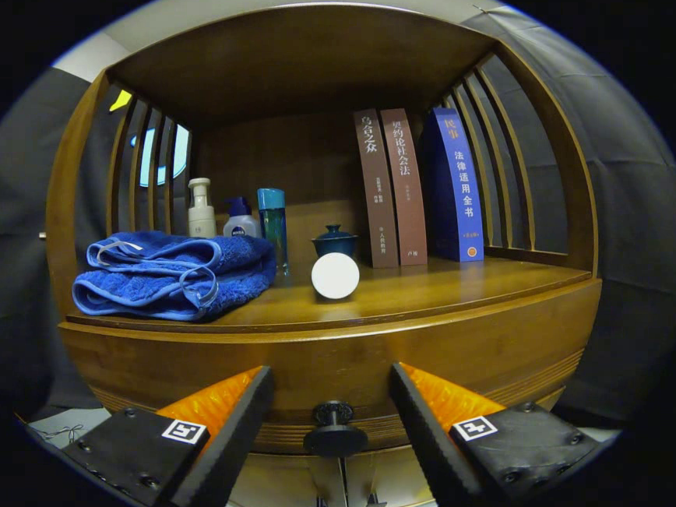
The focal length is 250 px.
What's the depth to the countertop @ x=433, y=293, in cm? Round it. Its depth is about 18 cm.
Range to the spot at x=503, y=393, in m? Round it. About 0.13 m.
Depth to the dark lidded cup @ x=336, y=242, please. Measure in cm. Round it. Its depth is about 37 cm.
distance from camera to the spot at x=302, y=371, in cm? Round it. Estimated at 13 cm.
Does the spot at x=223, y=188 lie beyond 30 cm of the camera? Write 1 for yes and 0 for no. 1
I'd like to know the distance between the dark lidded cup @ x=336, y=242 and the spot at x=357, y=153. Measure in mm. It comes to 247 mm.
